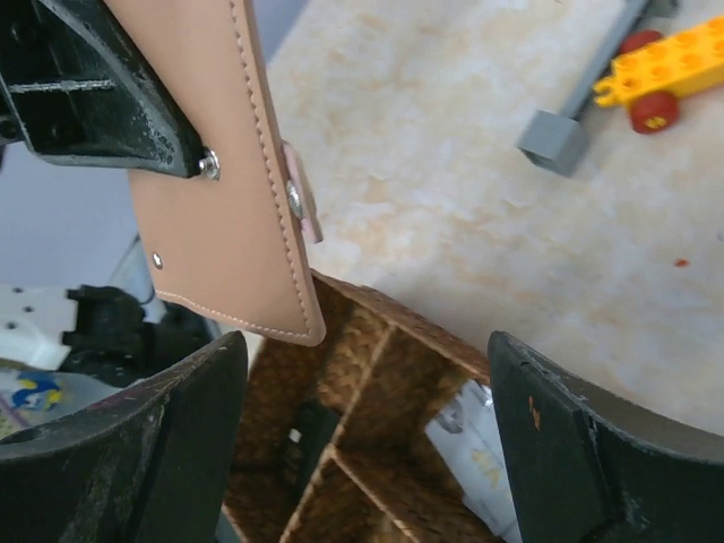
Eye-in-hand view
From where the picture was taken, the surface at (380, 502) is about 0.27 m away.
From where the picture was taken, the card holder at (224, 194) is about 0.13 m away.
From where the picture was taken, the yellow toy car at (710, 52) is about 0.27 m away.
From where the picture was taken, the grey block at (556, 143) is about 0.32 m away.
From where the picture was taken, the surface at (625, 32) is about 0.31 m away.
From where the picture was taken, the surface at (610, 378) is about 0.28 m away.
